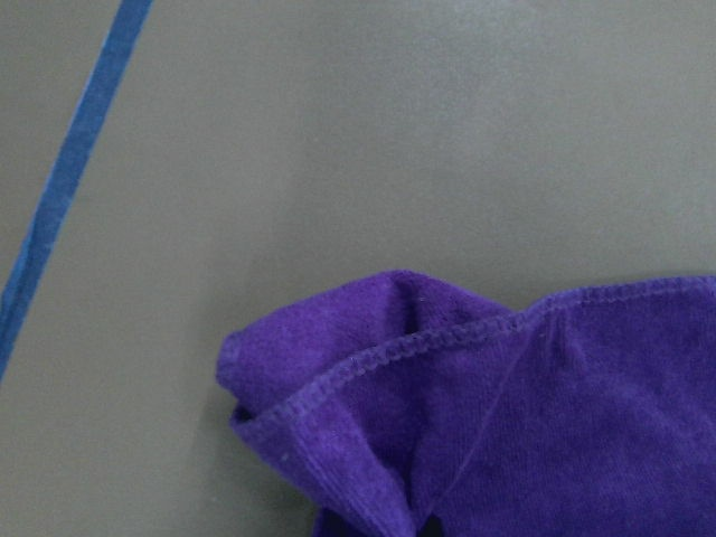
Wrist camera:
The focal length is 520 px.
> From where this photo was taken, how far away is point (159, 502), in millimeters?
About 168 millimeters.
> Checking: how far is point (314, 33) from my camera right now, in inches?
Approximately 7.0 inches.
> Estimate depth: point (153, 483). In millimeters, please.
The depth is 168 millimeters.
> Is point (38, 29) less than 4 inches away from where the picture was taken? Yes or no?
No
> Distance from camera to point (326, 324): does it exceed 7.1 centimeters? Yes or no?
Yes
